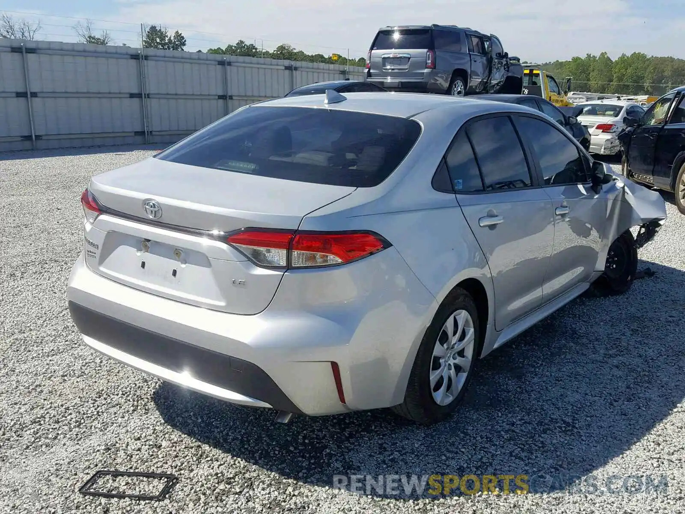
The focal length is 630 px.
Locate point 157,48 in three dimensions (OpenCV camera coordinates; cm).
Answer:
(-546, -615, 1855)

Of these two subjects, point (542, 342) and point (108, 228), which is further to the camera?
point (542, 342)

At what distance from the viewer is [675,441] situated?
3.21 m

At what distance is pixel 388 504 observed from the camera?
8.71 ft

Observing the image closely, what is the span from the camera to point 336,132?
10.8 ft

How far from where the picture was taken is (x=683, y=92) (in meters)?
9.53

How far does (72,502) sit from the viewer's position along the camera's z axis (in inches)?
102

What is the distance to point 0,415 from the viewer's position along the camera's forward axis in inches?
129

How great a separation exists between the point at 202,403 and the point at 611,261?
12.6ft

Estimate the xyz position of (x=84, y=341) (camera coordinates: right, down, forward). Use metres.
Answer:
(-1.25, 0.41, 3.06)

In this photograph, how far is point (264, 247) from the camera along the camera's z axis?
249cm

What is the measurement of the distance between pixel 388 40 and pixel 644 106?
50.6 ft

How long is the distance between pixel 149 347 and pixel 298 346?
28.4 inches

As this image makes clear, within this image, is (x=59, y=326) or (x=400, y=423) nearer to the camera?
(x=400, y=423)

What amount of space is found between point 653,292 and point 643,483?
322 cm

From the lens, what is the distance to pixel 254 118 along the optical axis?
366 centimetres

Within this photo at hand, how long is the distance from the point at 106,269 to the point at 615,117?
1535 cm

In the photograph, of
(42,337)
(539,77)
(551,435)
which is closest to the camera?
(551,435)

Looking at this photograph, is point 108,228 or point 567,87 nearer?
point 108,228

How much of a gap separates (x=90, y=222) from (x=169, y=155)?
0.60 m

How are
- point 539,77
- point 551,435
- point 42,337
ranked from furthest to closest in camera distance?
point 539,77 > point 42,337 > point 551,435

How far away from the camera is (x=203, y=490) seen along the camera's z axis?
269 centimetres

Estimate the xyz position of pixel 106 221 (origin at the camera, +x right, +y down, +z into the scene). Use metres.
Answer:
(-1.09, -0.16, 2.92)
